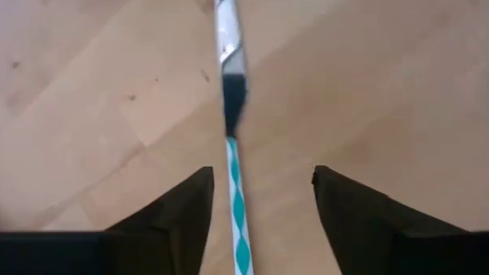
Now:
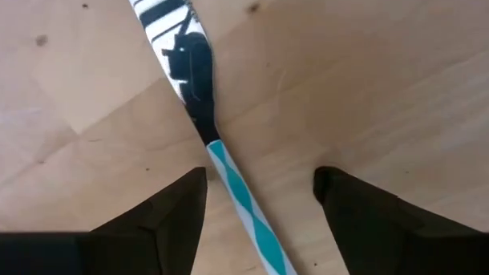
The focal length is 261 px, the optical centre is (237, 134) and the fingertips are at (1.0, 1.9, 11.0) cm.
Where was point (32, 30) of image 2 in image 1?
[128, 90]
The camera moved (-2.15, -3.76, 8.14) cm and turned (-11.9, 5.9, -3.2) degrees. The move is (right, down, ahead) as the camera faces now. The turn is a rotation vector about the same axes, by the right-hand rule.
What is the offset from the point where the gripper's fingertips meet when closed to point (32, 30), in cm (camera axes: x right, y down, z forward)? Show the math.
In image 1: (128, 90)
Lens distortion: small
With the camera's turn undone = (128, 90) rotated by (11.9, -5.9, 3.2) degrees = (91, 20)
Disparity in x = 91 - 32 = 59 px
Pixels from centre = 91 - 237 = -146 px
Depth = (focal length * move right - pixels from centre * move ahead) / disparity = (261 * (-2.15) - (-146) * 8.14) / 59 = (-561.15 - (-1188.44)) / 59 = 627.29 / 59 = 10.6 cm
Right of the camera ≈ -8.5 cm
Down from the camera ≈ -4.4 cm
Offset = (right, down, depth) - fingertips = (-8.5, -4.4, 10.6) - (1.0, 1.9, 11.0) = (-9.5, -6.3, -0.4) cm
Would closing now pinch that exact spot? no
